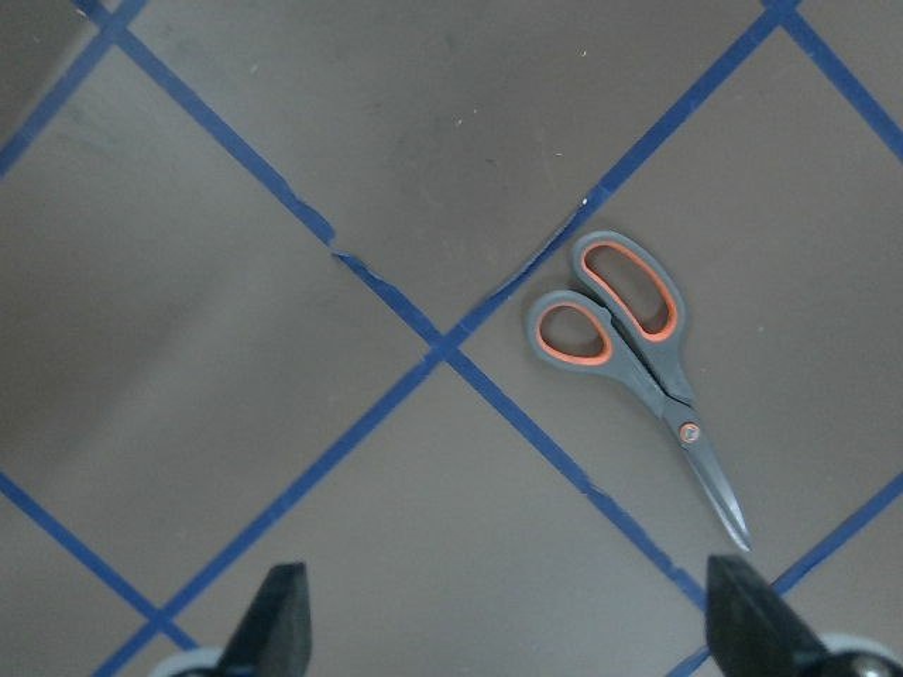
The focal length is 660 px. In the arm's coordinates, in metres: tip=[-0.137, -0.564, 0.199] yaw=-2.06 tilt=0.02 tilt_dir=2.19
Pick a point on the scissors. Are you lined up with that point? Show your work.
Scissors: pixel (638, 356)
Where the gripper would land: (482, 400)
Gap right in the picture ≈ 0.085 m
Gap up in the picture ≈ 0.024 m
Picture right, in the arm's axes = (cos(yaw), sin(yaw)) = (cos(-2.06), sin(-2.06)) = (-0.470, -0.883)
Picture up, in the arm's axes = (-sin(yaw), cos(yaw)) = (0.883, -0.470)
Move = gap right * picture right + gap up * picture up = 0.085 * (-0.470, -0.883) + 0.024 * (0.883, -0.470) = (-0.019, -0.086) m
Target = tip + move = (-0.137, -0.564) + (-0.019, -0.086) = (-0.156, -0.650) m
Distance to move = sqrt((-0.019)^2 + (-0.086)^2) = 0.088 m
Lined up (within 0.02 m)? 0.088 >= 0.02, so no
